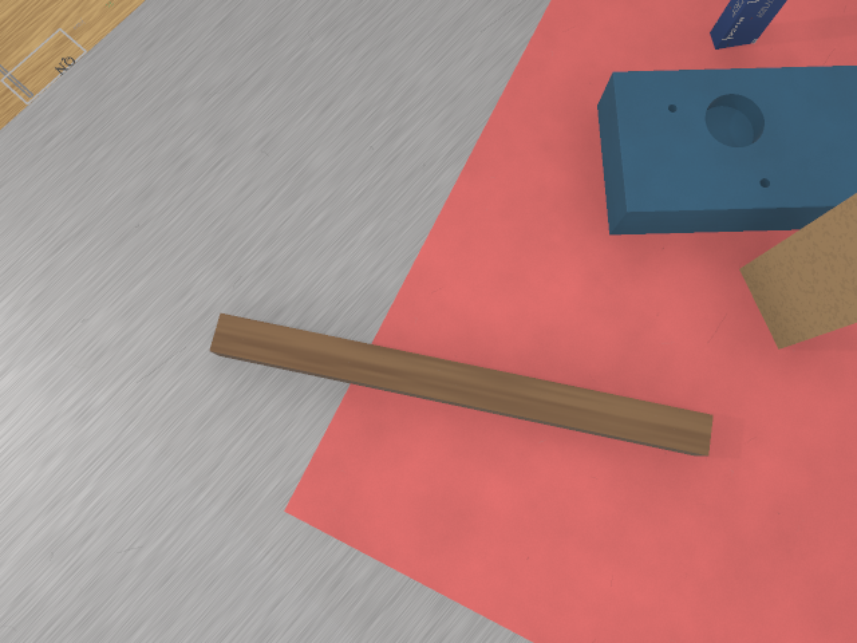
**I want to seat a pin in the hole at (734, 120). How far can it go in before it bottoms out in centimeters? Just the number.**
1.2

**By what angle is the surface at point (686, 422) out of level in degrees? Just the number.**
0

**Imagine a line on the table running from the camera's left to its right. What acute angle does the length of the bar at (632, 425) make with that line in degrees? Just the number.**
12

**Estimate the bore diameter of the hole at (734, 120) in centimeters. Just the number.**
3.2

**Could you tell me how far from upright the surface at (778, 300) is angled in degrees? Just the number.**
0

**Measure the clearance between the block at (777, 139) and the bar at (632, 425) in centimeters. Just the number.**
9.3

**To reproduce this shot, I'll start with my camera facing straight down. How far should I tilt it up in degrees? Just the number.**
13

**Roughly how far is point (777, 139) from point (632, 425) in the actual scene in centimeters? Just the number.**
17.3

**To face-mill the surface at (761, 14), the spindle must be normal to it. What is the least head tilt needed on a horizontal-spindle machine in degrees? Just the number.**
0

